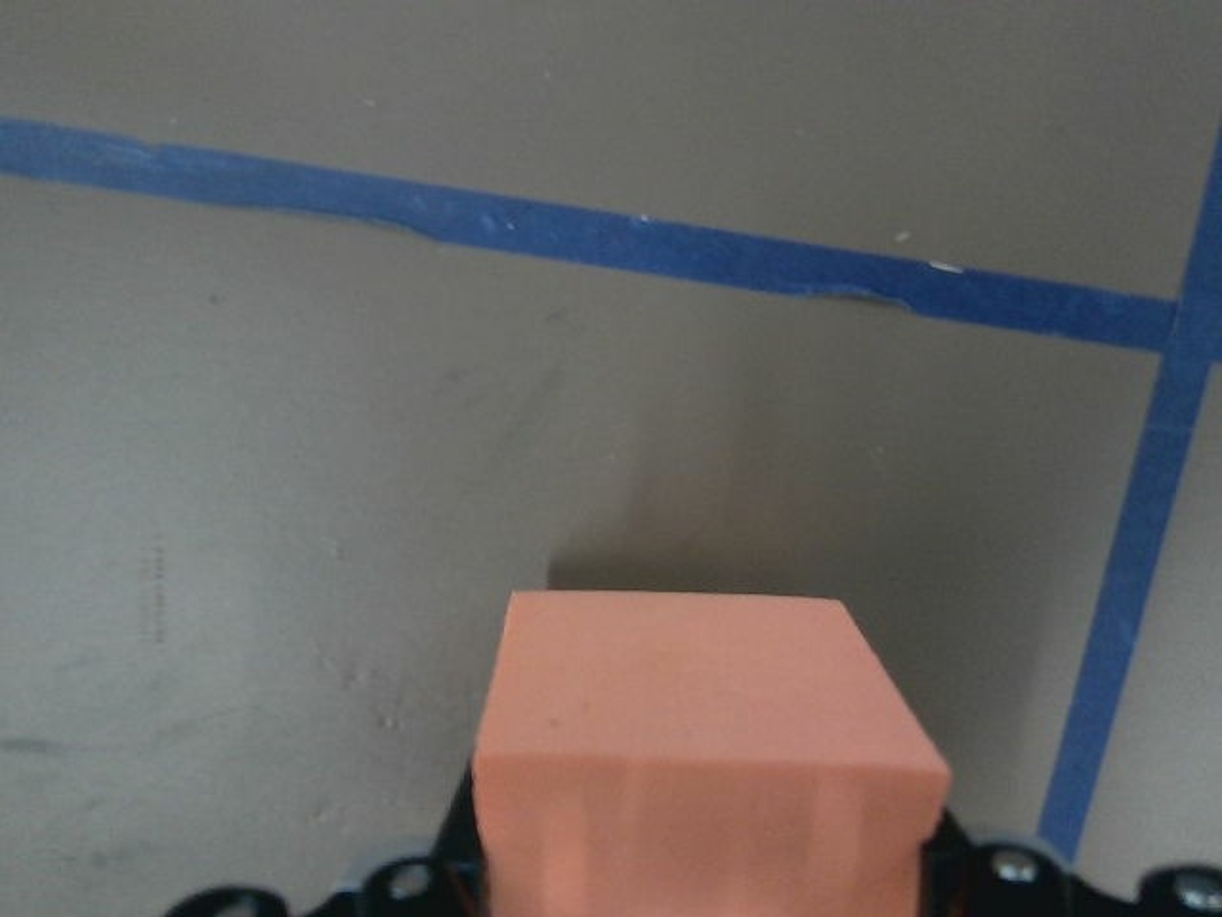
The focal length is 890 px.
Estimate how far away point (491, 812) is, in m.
0.121
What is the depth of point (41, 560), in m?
0.177
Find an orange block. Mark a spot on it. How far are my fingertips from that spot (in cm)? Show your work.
Where the fingertips would meet: pixel (681, 781), depth ≈ 16.0 cm
Orange block: pixel (694, 755), depth ≈ 12.1 cm
Forward = object depth - fingertip depth = 12.1 - 16.0 = -3.9 cm
Right of the fingertips ≈ -0.1 cm
Down from the fingertips ≈ -1.8 cm
Total distance = sqrt(forward^2 + right^2 + down^2) = sqrt((-3.9)^2 + (-0.1)^2 + (-1.8)^2) = 4.3 cm
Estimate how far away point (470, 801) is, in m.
0.129
